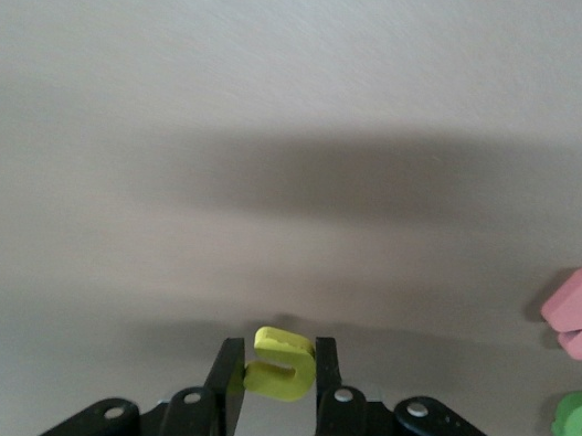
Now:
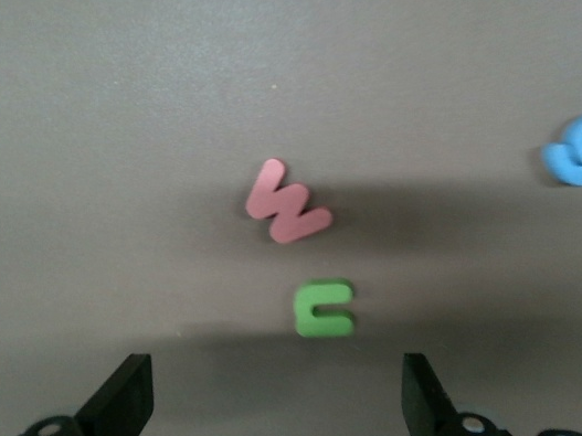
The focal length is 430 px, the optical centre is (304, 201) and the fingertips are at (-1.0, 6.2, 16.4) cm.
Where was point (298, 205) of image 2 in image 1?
out of view
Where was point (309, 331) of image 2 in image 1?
out of view
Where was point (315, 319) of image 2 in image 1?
out of view
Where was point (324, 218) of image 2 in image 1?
out of view
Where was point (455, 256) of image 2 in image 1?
out of view
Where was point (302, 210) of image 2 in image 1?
out of view
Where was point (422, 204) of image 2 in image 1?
out of view
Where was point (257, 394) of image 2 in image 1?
out of view
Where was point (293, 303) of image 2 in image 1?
[566, 418]
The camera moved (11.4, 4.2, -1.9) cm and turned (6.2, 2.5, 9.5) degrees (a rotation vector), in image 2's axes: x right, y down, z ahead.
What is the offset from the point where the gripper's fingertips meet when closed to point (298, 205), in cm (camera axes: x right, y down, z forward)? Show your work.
Same point in image 1: out of view, so can't triangulate
Estimated depth ≈ 17.4 cm
Right of the camera = (x − centre x) × depth ÷ focal length = (298 − 304) × 17.4 ÷ 430 = -0.2 cm
Down from the camera = (y − centre y) × depth ÷ focal length = (205 − 201) × 17.4 ÷ 430 = 0.2 cm
From the fingertips = (right, down, depth) − fingertips = (-0.2, 0.2, 17.4) − (-1.0, 6.2, 16.4) = (0.8, -6.0, 1.0) cm
Would closing now pinch that exact spot? no
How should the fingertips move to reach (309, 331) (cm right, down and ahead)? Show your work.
Same point in image 1: out of view, so can't triangulate
Estimated depth ≈ 18.3 cm
Right of the camera = (x − centre x) × depth ÷ focal length = (309 − 304) × 18.3 ÷ 430 = 0.2 cm
Down from the camera = (y − centre y) × depth ÷ focal length = (331 − 201) × 18.3 ÷ 430 = 5.5 cm
From the fingertips = (right, down, depth) − fingertips = (0.2, 5.5, 18.3) − (-1.0, 6.2, 16.4) = (1.2, -0.7, 1.9) cm
Would closing now pinch that exact spot? no
